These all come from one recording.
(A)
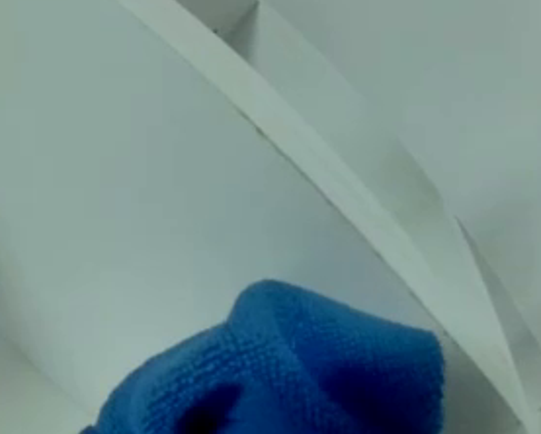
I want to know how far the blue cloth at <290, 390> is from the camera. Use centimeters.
6.6
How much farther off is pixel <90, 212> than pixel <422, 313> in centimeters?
3.5
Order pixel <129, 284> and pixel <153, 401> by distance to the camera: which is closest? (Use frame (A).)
pixel <153, 401>
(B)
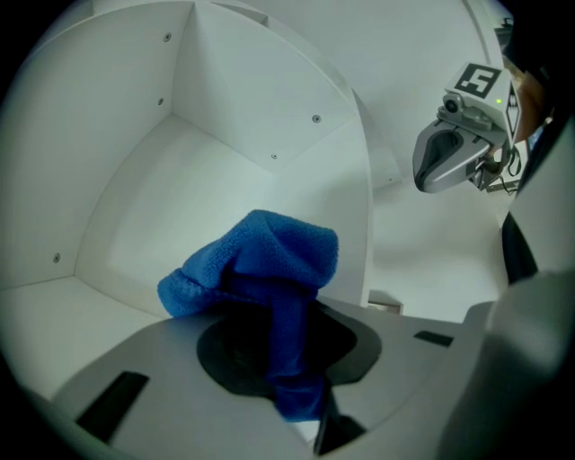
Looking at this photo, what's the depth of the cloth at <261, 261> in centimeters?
7.0
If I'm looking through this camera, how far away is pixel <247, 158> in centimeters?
31.0
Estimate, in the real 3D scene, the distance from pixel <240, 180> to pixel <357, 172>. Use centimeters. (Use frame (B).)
25.0
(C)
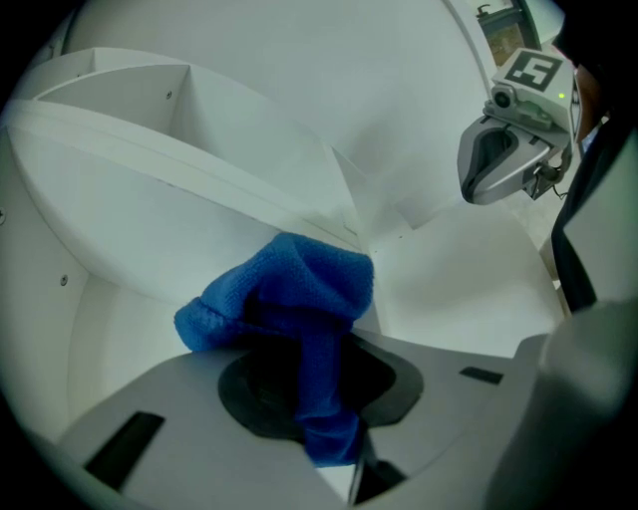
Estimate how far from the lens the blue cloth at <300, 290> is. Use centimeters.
7.4
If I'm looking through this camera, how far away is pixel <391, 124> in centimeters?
27.4
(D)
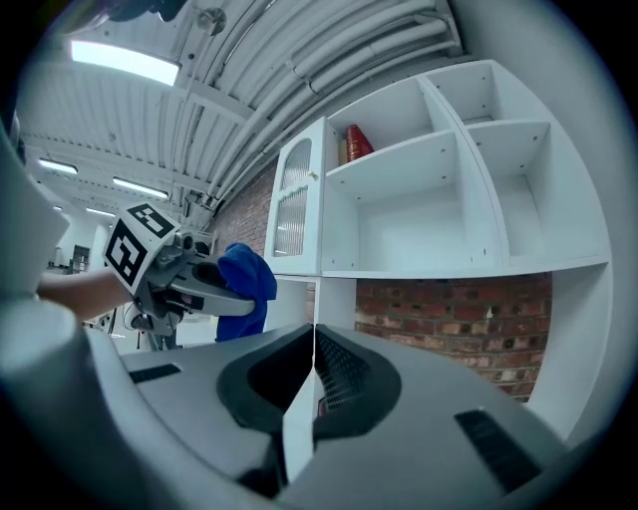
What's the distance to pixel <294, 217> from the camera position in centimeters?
52.2
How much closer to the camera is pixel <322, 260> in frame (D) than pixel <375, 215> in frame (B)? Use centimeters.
18.6
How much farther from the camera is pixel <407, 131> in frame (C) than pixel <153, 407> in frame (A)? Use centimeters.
21.9
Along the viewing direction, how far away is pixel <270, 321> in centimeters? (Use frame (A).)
7.1
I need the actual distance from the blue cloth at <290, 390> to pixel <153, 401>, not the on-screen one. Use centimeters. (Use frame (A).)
3.6
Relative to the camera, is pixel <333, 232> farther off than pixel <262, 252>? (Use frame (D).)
Nope.
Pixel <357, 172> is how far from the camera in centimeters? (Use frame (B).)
14.4
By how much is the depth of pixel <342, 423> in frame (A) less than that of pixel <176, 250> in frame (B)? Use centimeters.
13.7
